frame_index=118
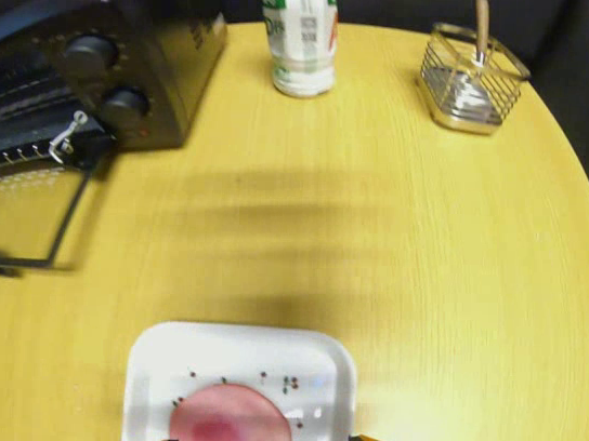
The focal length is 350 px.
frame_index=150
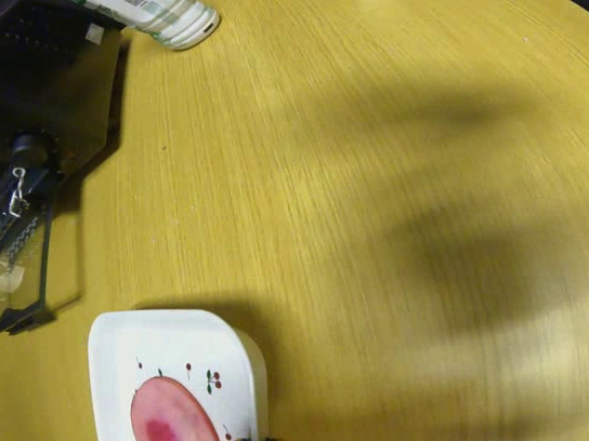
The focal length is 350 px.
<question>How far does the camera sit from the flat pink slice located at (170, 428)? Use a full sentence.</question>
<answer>Relative to the camera, the flat pink slice located at (170, 428) sits at a depth of 16.4 cm.</answer>
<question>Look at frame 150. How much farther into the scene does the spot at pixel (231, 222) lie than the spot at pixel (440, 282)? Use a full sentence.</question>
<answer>The additional distance from the camera to the spot at pixel (231, 222), beyond the spot at pixel (440, 282), is 6.1 cm.</answer>
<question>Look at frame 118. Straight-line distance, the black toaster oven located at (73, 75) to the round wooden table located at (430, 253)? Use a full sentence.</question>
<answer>The direct distance between the black toaster oven located at (73, 75) and the round wooden table located at (430, 253) works out to 31.0 cm.</answer>
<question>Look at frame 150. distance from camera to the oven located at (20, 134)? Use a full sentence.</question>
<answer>From the lens, the oven located at (20, 134) is about 21.5 cm away.</answer>
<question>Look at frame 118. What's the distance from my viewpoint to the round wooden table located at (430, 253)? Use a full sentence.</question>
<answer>In camera coordinates, the round wooden table located at (430, 253) has a depth of 25.7 cm.</answer>
